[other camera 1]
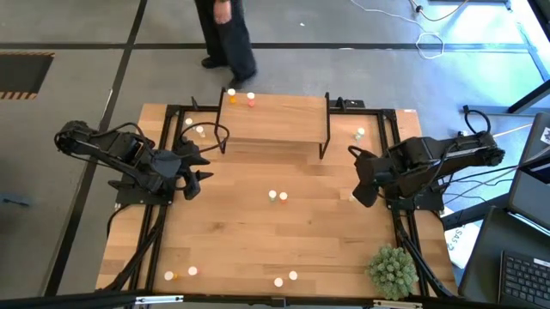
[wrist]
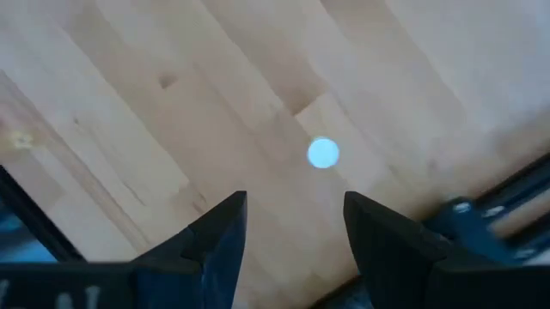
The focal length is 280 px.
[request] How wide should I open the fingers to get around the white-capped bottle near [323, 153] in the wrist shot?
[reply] 3.4 cm
